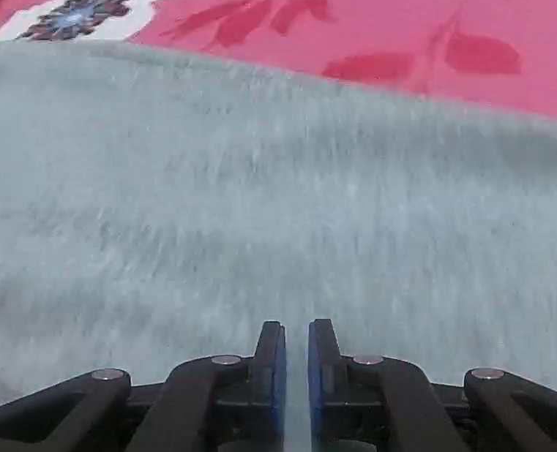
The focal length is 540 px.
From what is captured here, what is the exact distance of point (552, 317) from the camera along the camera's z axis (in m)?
0.158

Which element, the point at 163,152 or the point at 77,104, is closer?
the point at 163,152

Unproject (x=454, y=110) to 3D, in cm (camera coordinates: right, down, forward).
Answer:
(8.2, -5.3, 23.8)

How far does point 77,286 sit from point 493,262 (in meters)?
0.155

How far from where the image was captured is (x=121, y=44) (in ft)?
1.113

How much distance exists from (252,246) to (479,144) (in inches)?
4.20

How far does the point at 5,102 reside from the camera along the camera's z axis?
333 mm

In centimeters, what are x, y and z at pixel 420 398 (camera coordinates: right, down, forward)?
(2.4, 2.9, 8.7)

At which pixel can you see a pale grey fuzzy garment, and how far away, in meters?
(304, 202), 0.218 meters

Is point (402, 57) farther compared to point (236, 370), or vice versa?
point (402, 57)

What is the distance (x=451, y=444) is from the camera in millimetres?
71

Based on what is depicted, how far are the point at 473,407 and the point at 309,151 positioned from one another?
0.168m

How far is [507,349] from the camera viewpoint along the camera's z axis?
15.4cm

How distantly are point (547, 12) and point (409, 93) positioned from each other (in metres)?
0.142

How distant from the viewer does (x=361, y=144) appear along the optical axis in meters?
0.237

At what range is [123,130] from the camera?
28.0cm

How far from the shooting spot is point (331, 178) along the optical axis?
226mm

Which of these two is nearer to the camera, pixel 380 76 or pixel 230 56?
pixel 380 76
